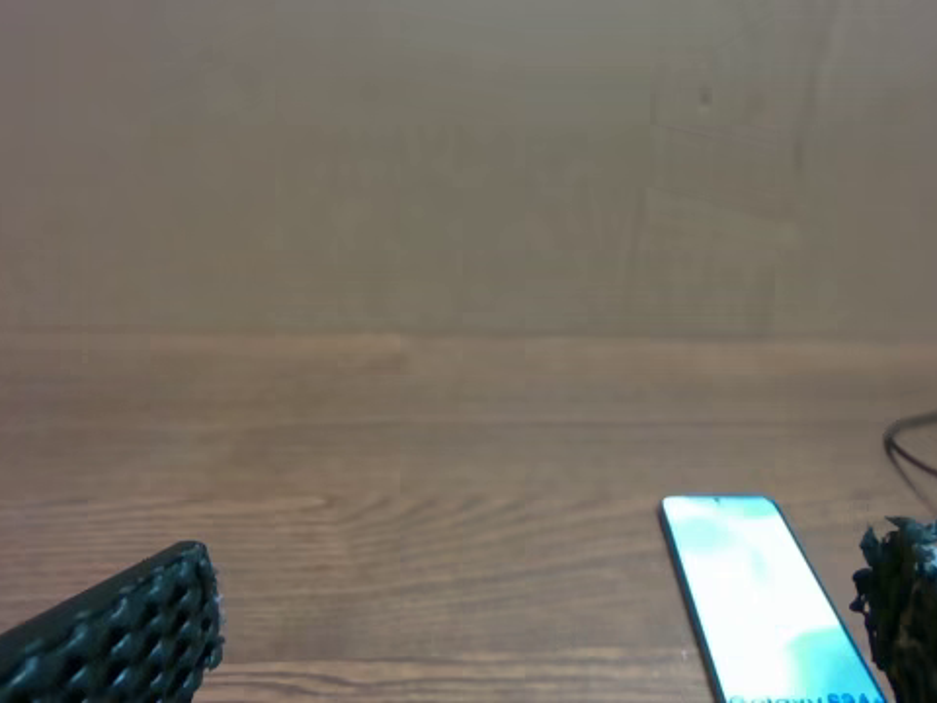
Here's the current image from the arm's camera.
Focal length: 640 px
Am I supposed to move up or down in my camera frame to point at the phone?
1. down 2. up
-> 1.
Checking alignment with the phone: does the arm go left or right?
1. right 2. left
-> 1.
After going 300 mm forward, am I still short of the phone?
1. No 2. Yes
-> 1.
